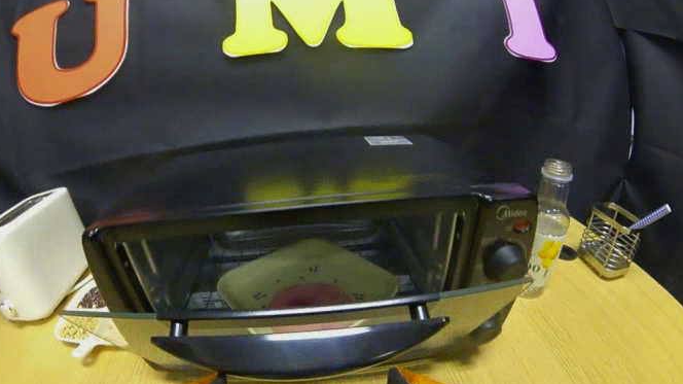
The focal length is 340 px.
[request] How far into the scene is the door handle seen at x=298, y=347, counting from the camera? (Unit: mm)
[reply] 121 millimeters
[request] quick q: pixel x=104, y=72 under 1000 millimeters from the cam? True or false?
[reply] True
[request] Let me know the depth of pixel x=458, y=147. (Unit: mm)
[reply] 600 millimeters
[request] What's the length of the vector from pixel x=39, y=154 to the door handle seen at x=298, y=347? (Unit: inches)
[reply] 25.5 inches
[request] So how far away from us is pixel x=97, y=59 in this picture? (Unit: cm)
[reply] 41.9 centimeters
